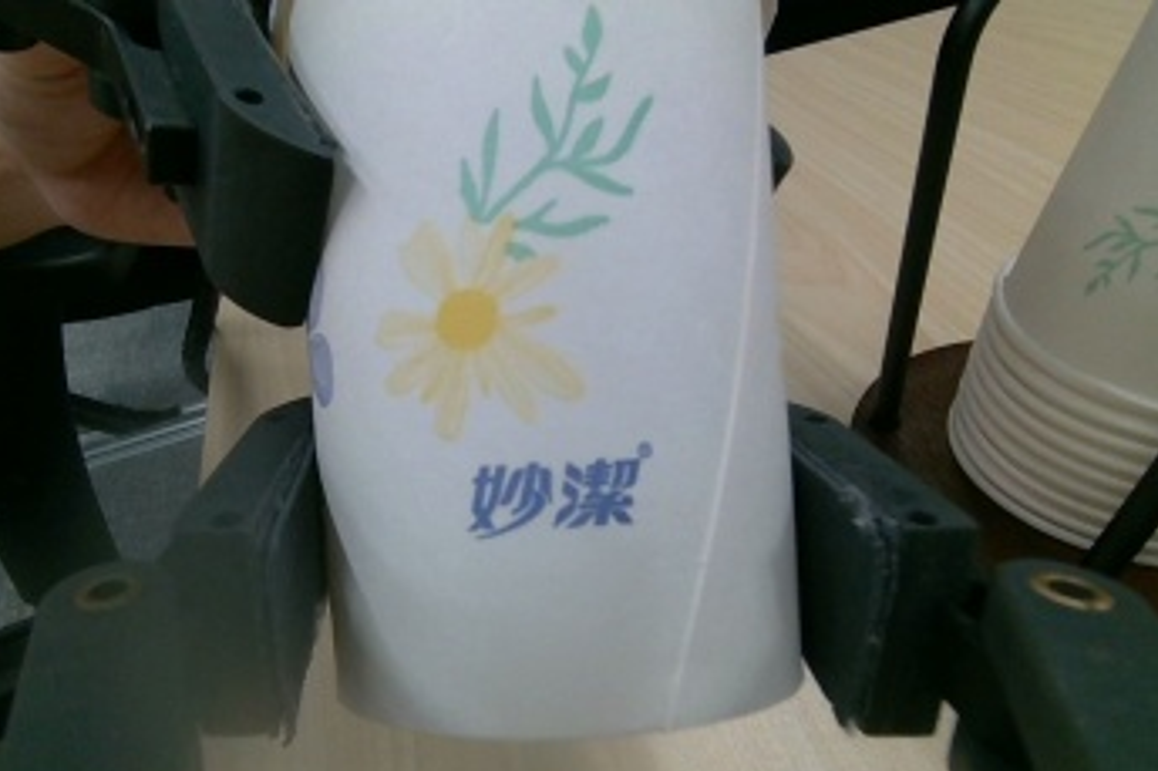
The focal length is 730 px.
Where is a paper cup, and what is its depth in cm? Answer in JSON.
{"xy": [543, 338], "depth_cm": 6.1}
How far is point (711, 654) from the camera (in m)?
0.067
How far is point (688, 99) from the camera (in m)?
0.062
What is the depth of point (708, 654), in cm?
6.7
